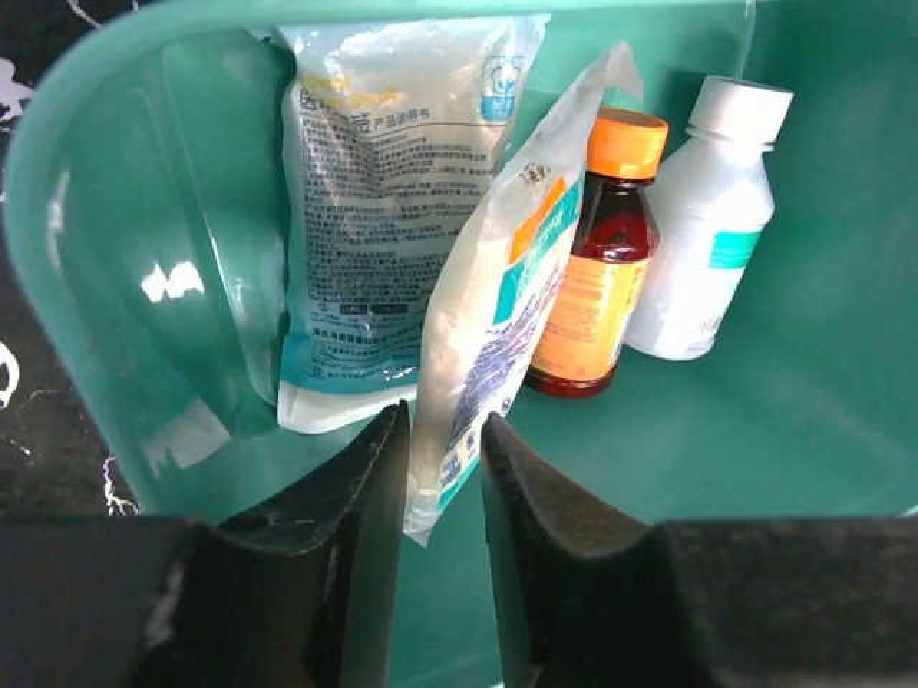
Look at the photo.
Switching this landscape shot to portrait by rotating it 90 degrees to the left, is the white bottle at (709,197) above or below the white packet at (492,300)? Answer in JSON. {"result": "above"}
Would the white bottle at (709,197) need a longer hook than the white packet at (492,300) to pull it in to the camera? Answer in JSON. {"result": "yes"}
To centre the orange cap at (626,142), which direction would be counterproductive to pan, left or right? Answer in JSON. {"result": "left"}
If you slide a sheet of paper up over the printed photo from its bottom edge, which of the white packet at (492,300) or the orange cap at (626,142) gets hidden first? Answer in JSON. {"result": "the white packet"}
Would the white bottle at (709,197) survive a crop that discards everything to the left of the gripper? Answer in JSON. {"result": "yes"}
